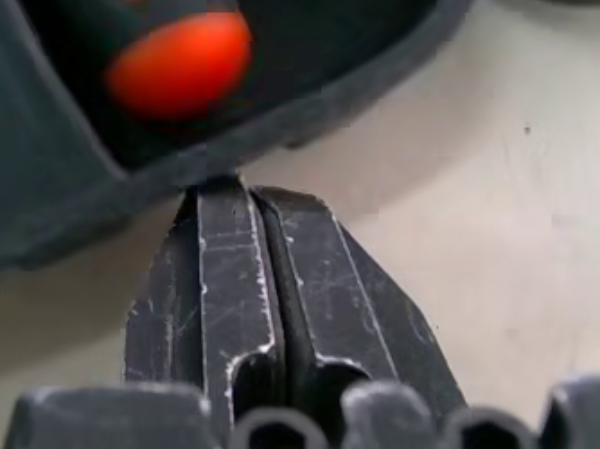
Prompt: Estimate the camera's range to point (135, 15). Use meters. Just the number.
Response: 0.100

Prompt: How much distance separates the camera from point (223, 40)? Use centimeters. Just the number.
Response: 10.4

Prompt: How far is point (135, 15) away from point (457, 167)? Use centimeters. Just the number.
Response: 6.1

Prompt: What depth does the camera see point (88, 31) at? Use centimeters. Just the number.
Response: 10.1

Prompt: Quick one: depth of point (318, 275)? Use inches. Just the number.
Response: 2.9

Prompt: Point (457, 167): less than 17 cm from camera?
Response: yep

